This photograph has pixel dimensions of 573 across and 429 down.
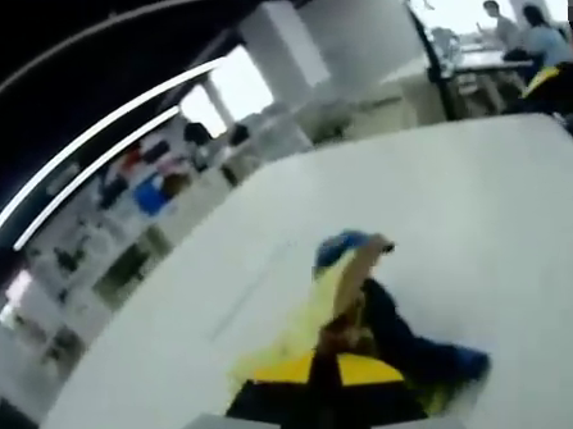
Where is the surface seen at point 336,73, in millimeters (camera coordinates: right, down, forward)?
(862, -2691, 4622)

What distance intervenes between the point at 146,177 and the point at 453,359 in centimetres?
650.9

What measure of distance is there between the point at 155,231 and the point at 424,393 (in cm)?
242.3

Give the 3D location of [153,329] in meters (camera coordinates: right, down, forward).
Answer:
(-0.332, 0.266, 0.561)

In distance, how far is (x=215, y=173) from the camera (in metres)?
2.487

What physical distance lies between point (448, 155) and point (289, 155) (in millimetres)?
2001

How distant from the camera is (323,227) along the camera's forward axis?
0.536 metres

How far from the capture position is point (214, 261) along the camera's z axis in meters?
0.680

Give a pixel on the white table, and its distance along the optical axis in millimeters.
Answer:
(480, 220), 317 millimeters

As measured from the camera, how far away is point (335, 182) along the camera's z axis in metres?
0.689

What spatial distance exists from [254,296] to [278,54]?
14.338ft

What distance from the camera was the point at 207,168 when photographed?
2.566 meters

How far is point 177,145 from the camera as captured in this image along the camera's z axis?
19.634 feet

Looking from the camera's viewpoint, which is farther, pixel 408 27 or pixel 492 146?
pixel 408 27

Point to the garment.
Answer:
(396, 336)

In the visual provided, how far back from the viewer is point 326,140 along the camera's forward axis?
11.902 feet

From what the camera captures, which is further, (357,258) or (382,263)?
(382,263)

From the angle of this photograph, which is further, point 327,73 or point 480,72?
point 327,73

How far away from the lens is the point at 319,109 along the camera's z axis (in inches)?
135.99
